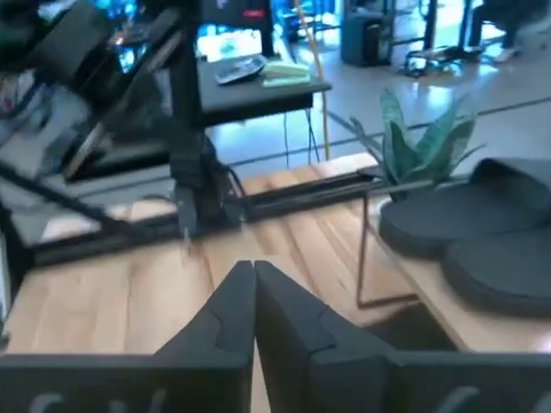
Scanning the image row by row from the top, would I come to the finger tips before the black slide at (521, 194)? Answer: No
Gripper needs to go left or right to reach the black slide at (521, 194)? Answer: Right
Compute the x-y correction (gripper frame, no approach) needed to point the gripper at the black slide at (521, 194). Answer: Right: 28.1 cm and down: 5.7 cm
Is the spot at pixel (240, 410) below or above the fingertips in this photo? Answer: Below
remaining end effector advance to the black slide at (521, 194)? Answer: ~24.8 cm
